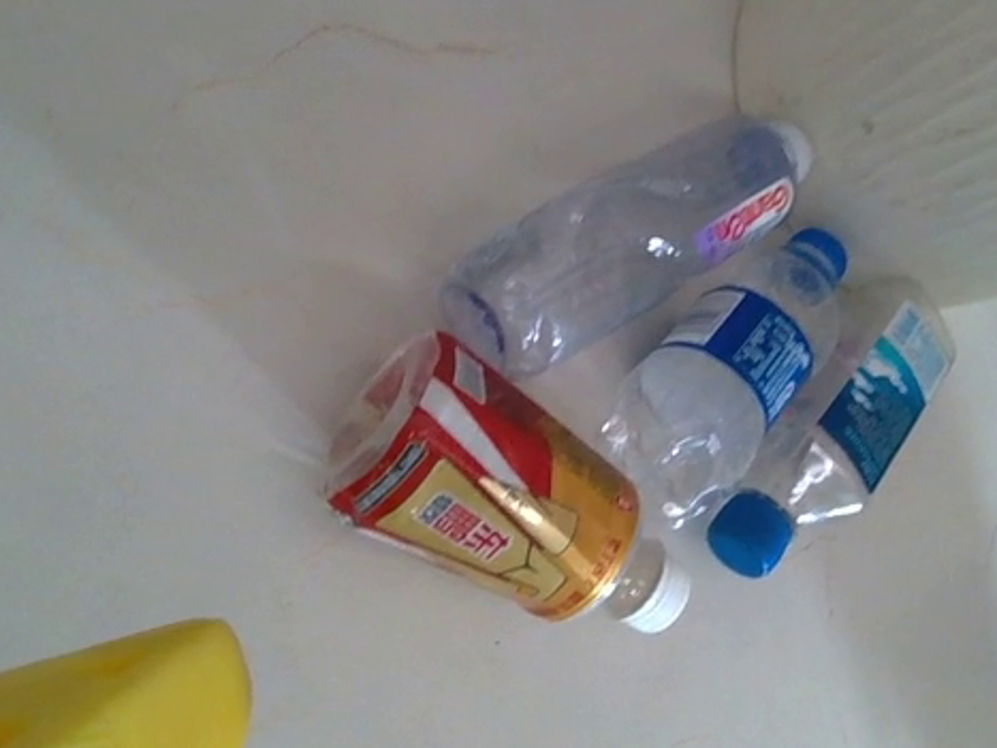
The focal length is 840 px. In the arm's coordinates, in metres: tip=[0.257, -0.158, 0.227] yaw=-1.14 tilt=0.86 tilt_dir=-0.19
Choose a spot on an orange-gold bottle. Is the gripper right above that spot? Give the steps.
Orange-gold bottle: at (489, 511)
Spot straight below the gripper: (252, 583)
Offset right in the picture: about 0.055 m
Offset up in the picture: about 0.021 m
Picture right, in the arm's axes = (cos(yaw), sin(yaw)) = (cos(-1.14), sin(-1.14)) = (0.418, -0.909)
Picture up, in the arm's axes = (-sin(yaw), cos(yaw)) = (0.909, 0.418)
Move = offset right * picture right + offset up * picture up = 0.055 * (0.418, -0.909) + 0.021 * (0.909, 0.418) = (0.042, -0.041) m
Goal = tip + move = (0.257, -0.158) + (0.042, -0.041) = (0.299, -0.199) m
Distance to move = sqrt(0.042^2 + (-0.041)^2) = 0.059 m
Lined up (within 0.02 m)? 0.059 >= 0.02, so no
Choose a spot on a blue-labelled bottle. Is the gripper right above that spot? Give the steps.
Blue-labelled bottle: at (735, 366)
Spot straight below the gripper: (252, 583)
Offset right in the picture: about 0.153 m
Offset up in the picture: about 0.074 m
Picture right, in the arm's axes = (cos(yaw), sin(yaw)) = (cos(-1.14), sin(-1.14)) = (0.418, -0.909)
Picture up, in the arm's axes = (-sin(yaw), cos(yaw)) = (0.909, 0.418)
Move = offset right * picture right + offset up * picture up = 0.153 * (0.418, -0.909) + 0.074 * (0.909, 0.418) = (0.131, -0.108) m
Goal = tip + move = (0.257, -0.158) + (0.131, -0.108) = (0.388, -0.266) m
Distance to move = sqrt(0.131^2 + (-0.108)^2) = 0.170 m
Lined up (within 0.02 m)? 0.170 >= 0.02, so no
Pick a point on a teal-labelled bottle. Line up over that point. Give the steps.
Teal-labelled bottle: at (867, 400)
Spot straight below the gripper: (252, 583)
Offset right in the picture: about 0.227 m
Offset up in the picture: about 0.067 m
Picture right, in the arm's axes = (cos(yaw), sin(yaw)) = (cos(-1.14), sin(-1.14)) = (0.418, -0.909)
Picture up, in the arm's axes = (-sin(yaw), cos(yaw)) = (0.909, 0.418)
Move = offset right * picture right + offset up * picture up = 0.227 * (0.418, -0.909) + 0.067 * (0.909, 0.418) = (0.156, -0.178) m
Goal = tip + move = (0.257, -0.158) + (0.156, -0.178) = (0.413, -0.336) m
Distance to move = sqrt(0.156^2 + (-0.178)^2) = 0.237 m
Lined up to begin with (within 0.02 m)? 0.237 >= 0.02, so no
